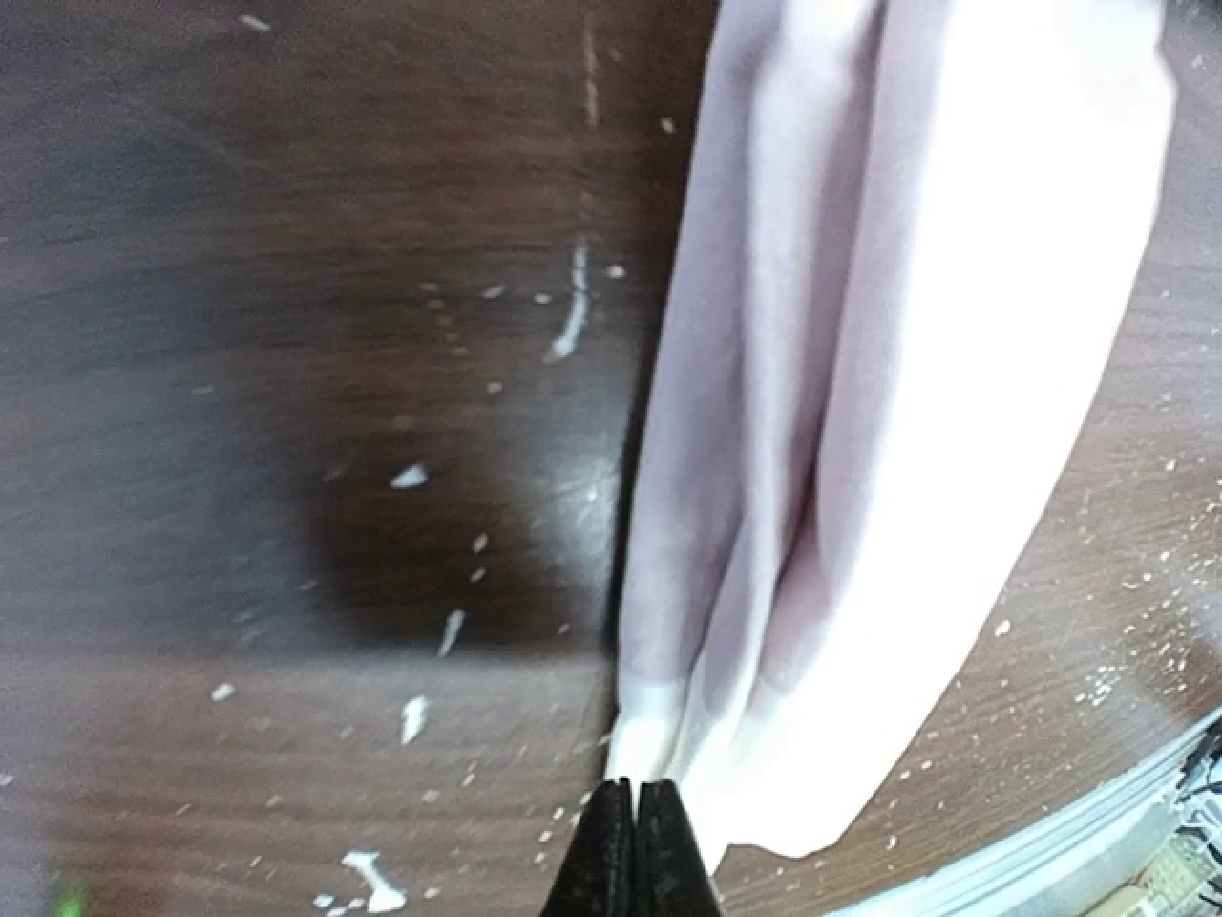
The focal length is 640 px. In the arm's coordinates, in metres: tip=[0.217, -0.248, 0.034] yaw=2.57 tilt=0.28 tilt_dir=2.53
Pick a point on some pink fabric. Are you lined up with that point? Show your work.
Pink fabric: pixel (923, 191)
Spot straight below the gripper: (595, 690)
Error right in the picture ≈ 0.045 m
Error up in the picture ≈ 0.089 m
Picture right, in the arm's axes = (cos(yaw), sin(yaw)) = (cos(2.57), sin(2.57)) = (-0.841, 0.541)
Picture up, in the arm's axes = (-sin(yaw), cos(yaw)) = (-0.541, -0.841)
Move = error right × picture right + error up × picture up = 0.045 × (-0.841, 0.541) + 0.089 × (-0.541, -0.841) = (-0.086, -0.051) m
New position = tip + move = (0.217, -0.248) + (-0.086, -0.051) = (0.131, -0.299) m
Distance to move = √((-0.086)² + (-0.051)²) = 0.100 m
Lined up (within 0.02 m)? 0.100 ≥ 0.02, so no
